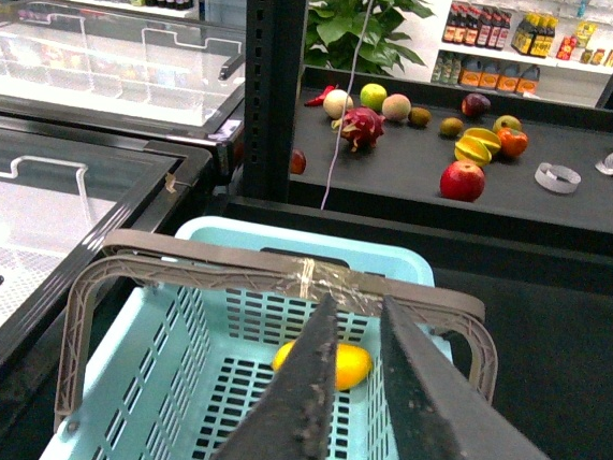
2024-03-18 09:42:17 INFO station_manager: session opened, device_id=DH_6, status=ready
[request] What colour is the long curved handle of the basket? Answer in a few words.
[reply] Greyish brown
[request] What's the camera's distance to the surface at (x=419, y=117) (inches)?
[reply] 50.8
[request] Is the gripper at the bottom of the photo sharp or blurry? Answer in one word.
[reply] Blurry
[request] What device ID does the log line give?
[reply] The device ID in the log line is DH_6.
[request] How far is the light turquoise slotted plastic basket at (x=200, y=375) from where the picture was taken (inches)?
[reply] 21.3
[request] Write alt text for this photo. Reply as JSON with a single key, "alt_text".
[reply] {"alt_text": "A pale turquoise shopping basket holding a yellow fruit, in front of a dark counter with assorted fruit and shelves of bottles behind it."}
